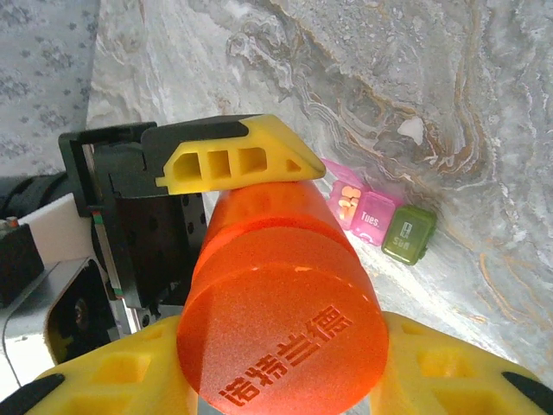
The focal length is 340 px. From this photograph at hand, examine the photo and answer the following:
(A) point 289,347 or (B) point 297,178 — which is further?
(B) point 297,178

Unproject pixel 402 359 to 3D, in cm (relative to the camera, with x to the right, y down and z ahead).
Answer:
(2.5, 3.1, 6.9)

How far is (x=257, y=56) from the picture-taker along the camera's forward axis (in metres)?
0.344

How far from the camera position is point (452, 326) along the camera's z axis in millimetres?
265

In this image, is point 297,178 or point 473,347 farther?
point 297,178

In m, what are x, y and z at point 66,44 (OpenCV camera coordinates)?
(-0.365, -0.282, 0.576)

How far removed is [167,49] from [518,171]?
0.412m

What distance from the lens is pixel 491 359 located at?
0.067 metres

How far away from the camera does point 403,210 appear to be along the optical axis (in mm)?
252

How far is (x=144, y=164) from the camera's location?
0.411 ft

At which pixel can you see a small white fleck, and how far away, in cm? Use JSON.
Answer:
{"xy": [410, 130], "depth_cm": 26.1}

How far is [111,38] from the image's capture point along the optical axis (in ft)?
1.691

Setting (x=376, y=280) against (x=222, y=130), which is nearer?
(x=222, y=130)

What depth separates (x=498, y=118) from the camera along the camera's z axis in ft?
0.735

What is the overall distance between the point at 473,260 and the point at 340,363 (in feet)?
0.711

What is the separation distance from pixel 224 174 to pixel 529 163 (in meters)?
0.205

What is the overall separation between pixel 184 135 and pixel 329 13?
0.230m

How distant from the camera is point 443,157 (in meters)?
0.250
